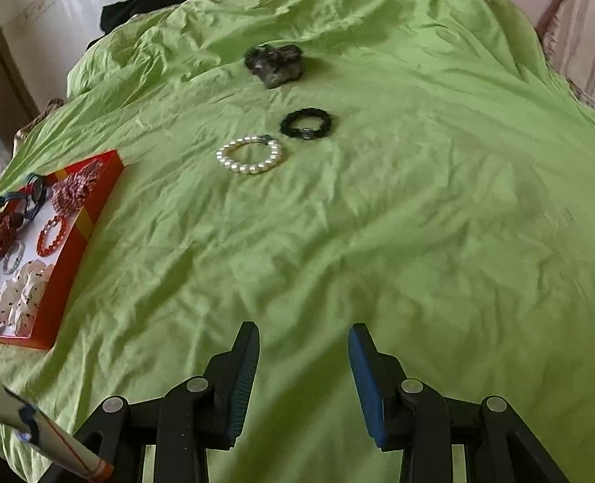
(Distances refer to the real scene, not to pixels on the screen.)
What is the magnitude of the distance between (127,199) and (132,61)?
486mm

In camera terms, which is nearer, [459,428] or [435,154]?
[459,428]

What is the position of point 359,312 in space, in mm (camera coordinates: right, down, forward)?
(38, 43, 172)

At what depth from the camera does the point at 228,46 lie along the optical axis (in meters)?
0.449

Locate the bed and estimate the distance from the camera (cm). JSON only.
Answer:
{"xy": [402, 236], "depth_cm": 20.3}

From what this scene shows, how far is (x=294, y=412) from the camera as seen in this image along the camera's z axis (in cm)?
13.4

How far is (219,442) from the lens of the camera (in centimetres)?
6.2

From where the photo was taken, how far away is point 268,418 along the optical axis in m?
0.133

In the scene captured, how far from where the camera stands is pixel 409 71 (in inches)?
14.69

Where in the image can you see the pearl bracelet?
(250, 155)

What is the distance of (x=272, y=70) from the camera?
1.244ft

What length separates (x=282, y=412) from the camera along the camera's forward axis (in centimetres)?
13.4

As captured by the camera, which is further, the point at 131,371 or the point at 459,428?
the point at 131,371

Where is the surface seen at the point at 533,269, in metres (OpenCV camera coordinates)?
(0.179, 0.019, 0.165)

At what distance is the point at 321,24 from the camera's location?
16.32 inches

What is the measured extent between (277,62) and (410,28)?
25.5cm

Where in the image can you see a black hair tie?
(306, 124)

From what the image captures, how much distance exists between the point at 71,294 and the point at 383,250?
0.908 ft

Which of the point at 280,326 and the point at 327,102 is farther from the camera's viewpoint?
the point at 327,102

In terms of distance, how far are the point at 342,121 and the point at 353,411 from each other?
293mm
